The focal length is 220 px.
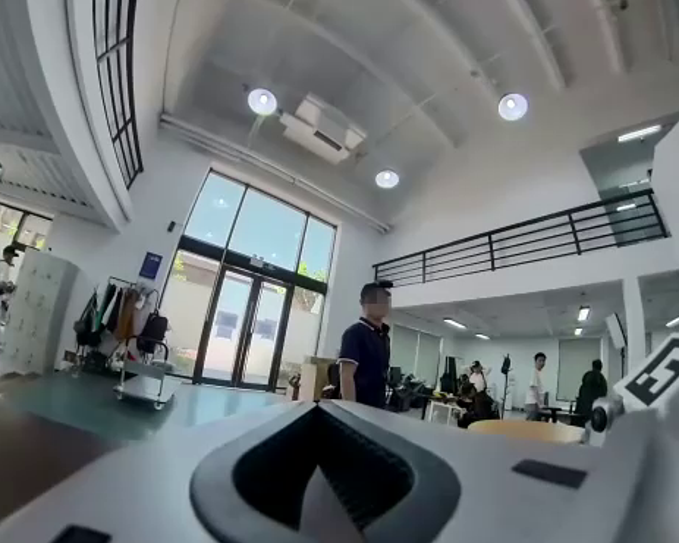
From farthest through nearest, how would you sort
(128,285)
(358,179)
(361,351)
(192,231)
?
(358,179) → (192,231) → (128,285) → (361,351)

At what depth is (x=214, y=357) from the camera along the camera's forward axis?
3.628 m

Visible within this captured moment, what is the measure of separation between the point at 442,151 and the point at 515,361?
6.223 meters

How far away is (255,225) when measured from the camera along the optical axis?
15.239ft

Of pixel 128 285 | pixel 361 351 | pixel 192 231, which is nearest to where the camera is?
pixel 361 351

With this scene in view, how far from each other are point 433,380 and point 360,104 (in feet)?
28.317

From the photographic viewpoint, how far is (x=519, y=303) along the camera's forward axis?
3549 mm

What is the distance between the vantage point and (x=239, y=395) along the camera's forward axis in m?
3.331

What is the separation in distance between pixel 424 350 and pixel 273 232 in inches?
244.13

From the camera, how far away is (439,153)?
5.041 meters

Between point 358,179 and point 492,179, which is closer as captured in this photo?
point 492,179

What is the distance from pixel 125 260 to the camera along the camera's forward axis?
2678mm

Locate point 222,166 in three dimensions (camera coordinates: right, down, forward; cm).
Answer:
(-247.2, -232.5, 414.8)

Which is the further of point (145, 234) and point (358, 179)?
point (358, 179)

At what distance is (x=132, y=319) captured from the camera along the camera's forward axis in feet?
7.906

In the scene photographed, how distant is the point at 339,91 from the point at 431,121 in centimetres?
206.4

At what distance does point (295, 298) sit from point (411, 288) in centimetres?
269.1

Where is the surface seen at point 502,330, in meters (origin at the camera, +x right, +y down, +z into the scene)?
(5.034, 1.717, 5.878)

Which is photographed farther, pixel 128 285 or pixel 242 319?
pixel 242 319

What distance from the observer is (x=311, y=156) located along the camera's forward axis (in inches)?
200.05

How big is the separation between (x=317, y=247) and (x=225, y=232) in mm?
2244

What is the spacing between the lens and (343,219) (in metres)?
5.906

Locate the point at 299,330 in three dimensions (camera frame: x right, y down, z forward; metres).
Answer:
(-0.882, 1.337, 4.747)
